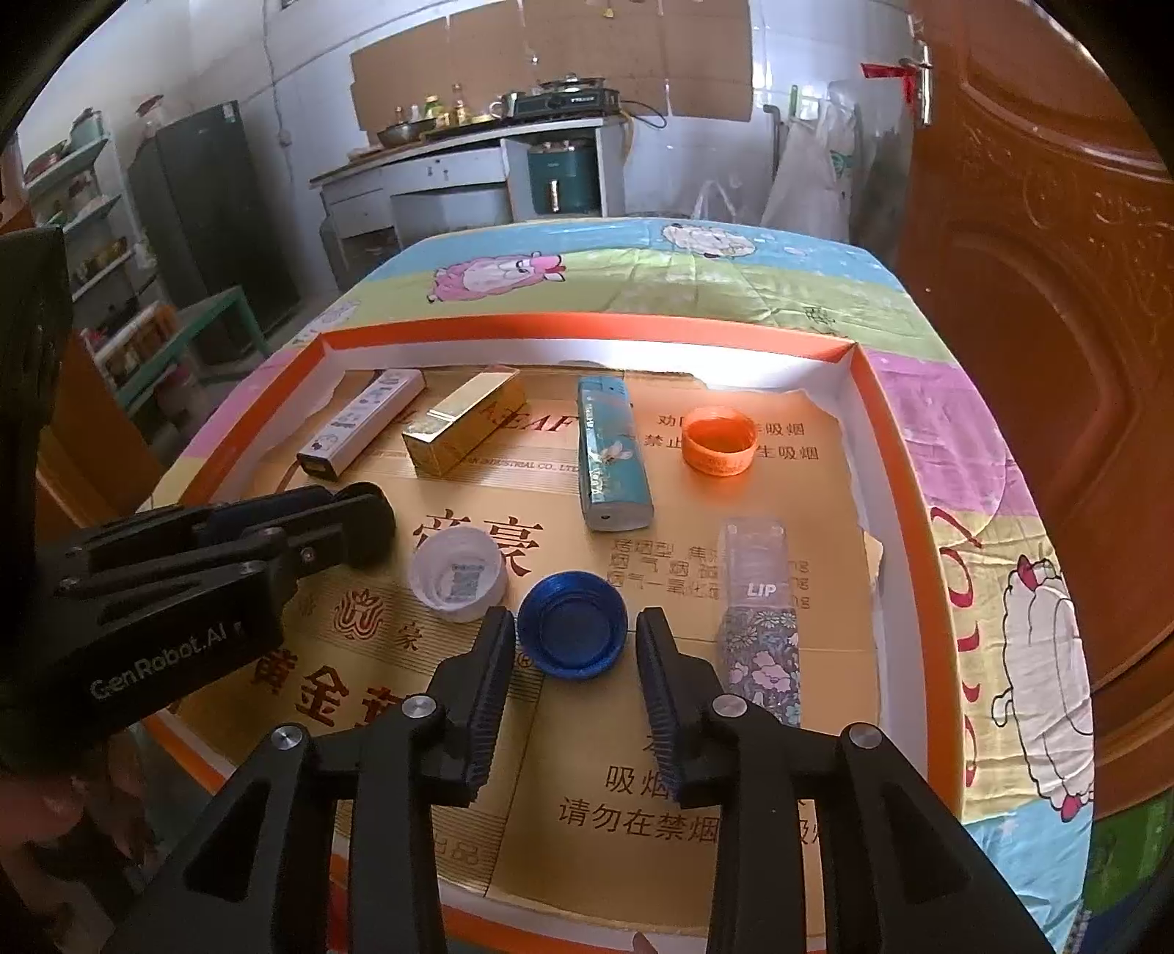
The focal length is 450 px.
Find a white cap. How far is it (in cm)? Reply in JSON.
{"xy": [458, 568], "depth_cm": 13.8}
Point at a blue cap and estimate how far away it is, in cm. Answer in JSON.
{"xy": [572, 621], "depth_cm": 12.5}
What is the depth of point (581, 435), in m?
0.177
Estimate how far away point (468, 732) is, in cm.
7.2
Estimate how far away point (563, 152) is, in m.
1.219
